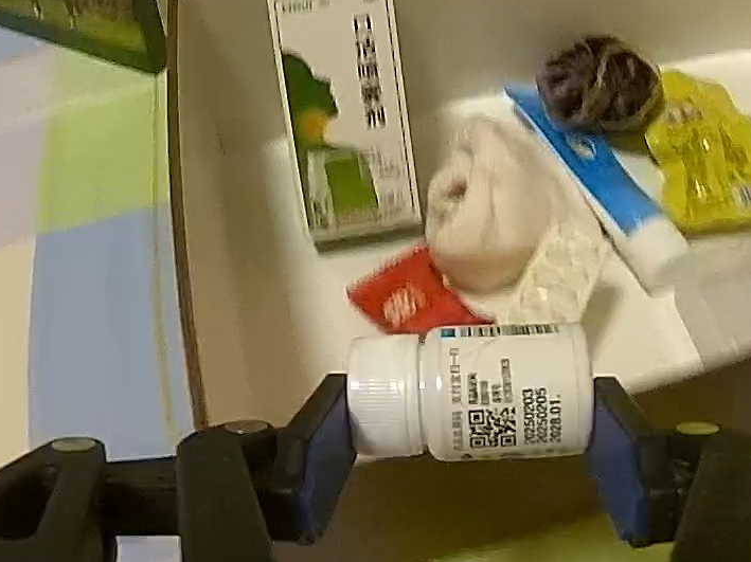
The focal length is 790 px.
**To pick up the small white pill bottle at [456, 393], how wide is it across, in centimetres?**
2.5

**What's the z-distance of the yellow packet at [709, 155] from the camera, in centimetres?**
40.0

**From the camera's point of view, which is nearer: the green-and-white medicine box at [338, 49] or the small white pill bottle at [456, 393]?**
small white pill bottle

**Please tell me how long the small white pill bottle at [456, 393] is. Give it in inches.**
1.8

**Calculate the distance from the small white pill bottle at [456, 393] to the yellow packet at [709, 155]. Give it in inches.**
11.6

